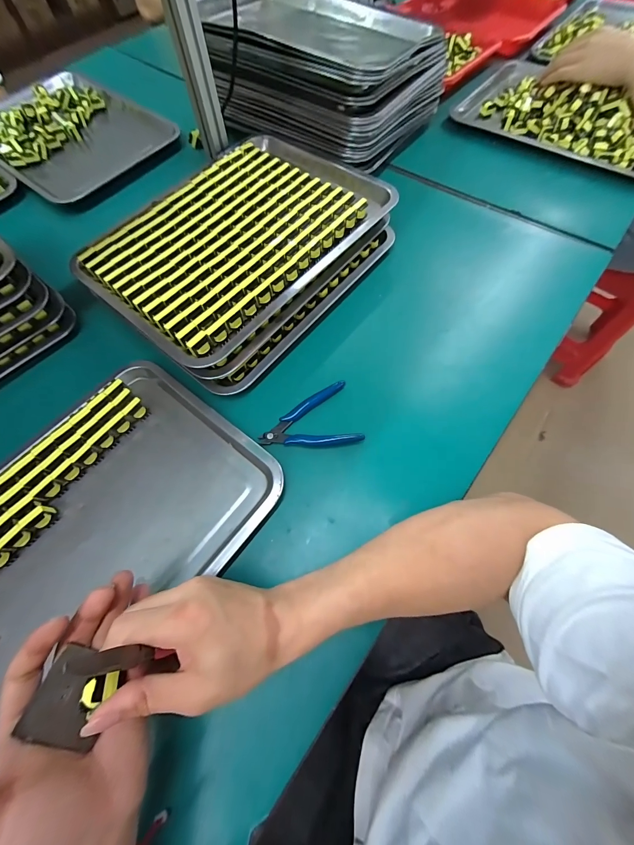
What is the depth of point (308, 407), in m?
0.365
